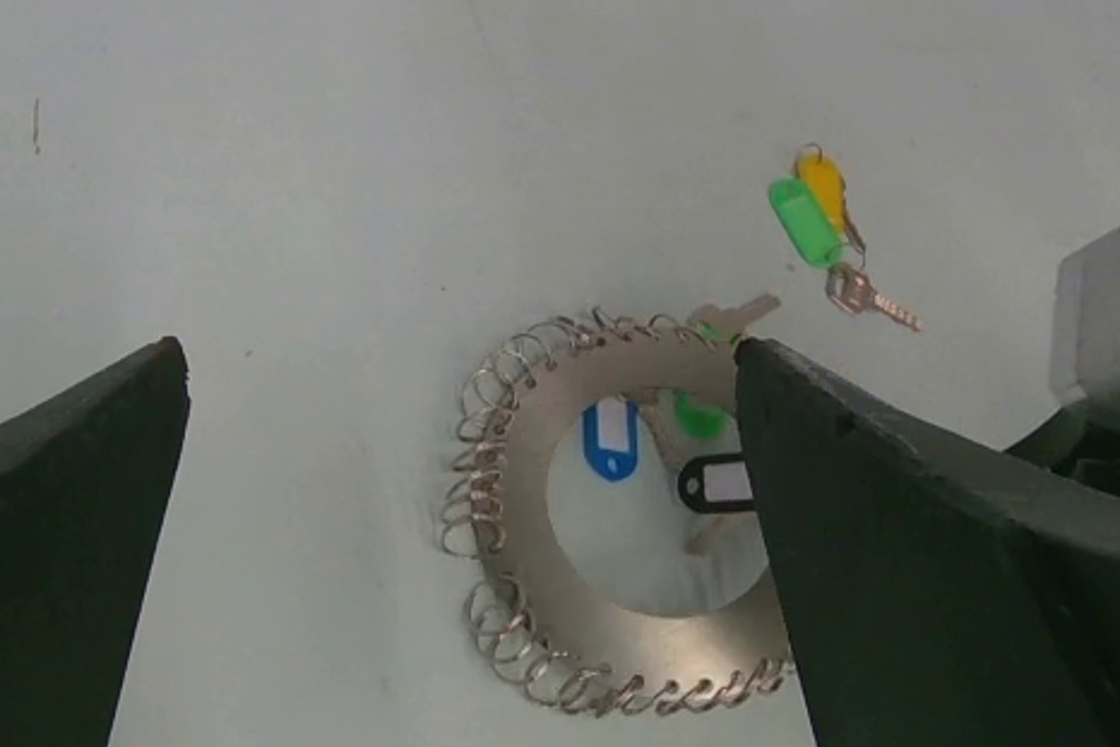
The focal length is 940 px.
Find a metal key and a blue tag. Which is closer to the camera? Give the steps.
Metal key: at (849, 284), depth ≈ 44.4 cm
Blue tag: at (609, 426), depth ≈ 36.8 cm
Compare the depths: 36.8 < 44.4
Answer: blue tag
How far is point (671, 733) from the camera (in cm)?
32.2
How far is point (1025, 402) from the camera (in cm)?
44.5
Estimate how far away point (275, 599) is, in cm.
30.2
